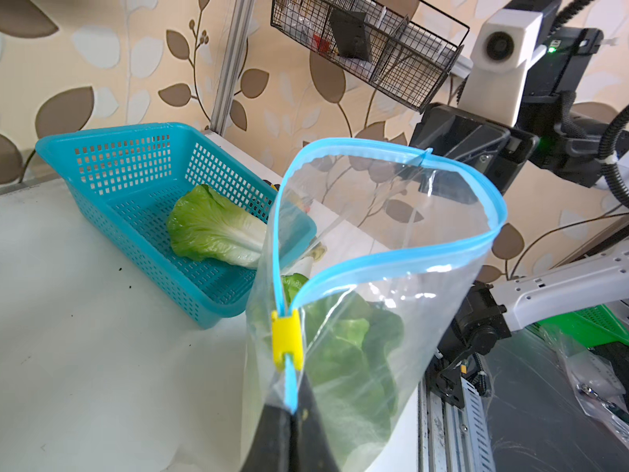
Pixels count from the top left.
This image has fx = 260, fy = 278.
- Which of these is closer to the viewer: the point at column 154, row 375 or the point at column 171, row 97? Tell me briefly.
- Closer: the point at column 154, row 375
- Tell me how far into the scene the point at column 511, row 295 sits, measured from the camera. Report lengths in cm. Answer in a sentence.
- It's roughly 46.5 cm from the lens.
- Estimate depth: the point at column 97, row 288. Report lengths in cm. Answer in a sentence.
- The depth is 32.8 cm.
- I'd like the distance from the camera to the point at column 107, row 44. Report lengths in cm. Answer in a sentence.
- It's roughly 41.4 cm from the lens.
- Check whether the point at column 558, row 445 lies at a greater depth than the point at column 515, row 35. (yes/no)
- Yes.
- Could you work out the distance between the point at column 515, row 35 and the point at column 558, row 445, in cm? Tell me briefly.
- Somewhere around 66.8 cm.
